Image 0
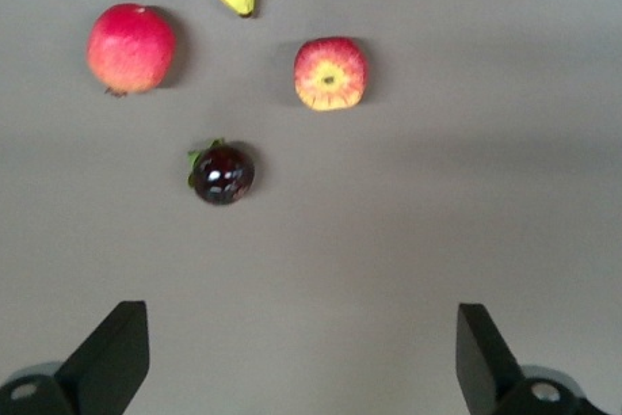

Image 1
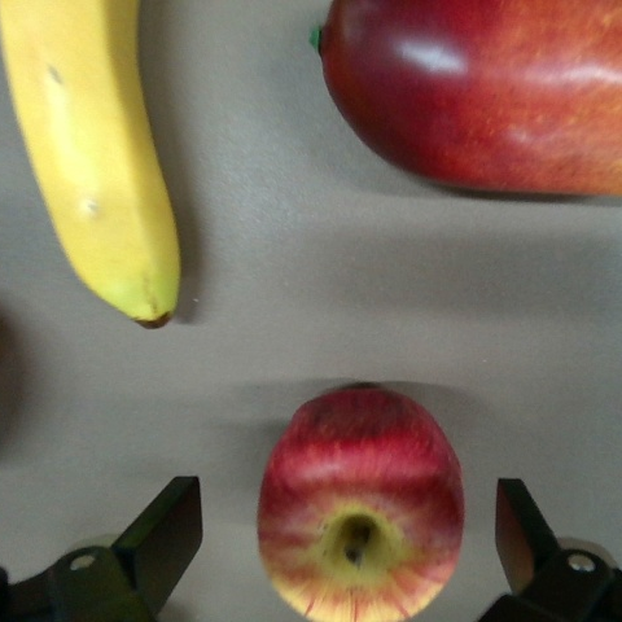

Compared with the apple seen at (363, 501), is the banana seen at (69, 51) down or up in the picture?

up

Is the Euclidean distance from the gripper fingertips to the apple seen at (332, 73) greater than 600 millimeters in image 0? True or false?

false

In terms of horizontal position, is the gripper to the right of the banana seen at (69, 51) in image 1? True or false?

true

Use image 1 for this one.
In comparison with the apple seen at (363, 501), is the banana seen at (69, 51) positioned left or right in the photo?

left

